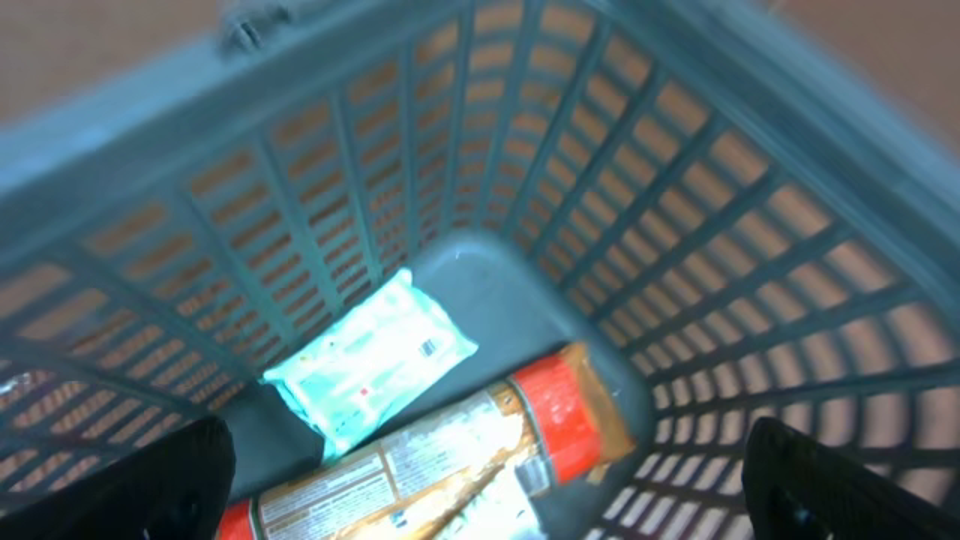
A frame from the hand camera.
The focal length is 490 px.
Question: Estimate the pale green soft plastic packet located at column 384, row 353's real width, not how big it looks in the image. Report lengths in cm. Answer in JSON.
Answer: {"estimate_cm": 7.7}

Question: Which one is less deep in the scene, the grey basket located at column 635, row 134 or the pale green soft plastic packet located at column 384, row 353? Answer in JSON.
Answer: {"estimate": "grey basket"}

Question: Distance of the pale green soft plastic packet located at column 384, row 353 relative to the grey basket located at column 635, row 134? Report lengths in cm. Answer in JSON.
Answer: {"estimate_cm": 22.0}

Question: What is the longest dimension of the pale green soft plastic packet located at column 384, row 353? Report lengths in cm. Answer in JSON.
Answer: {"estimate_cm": 12.5}

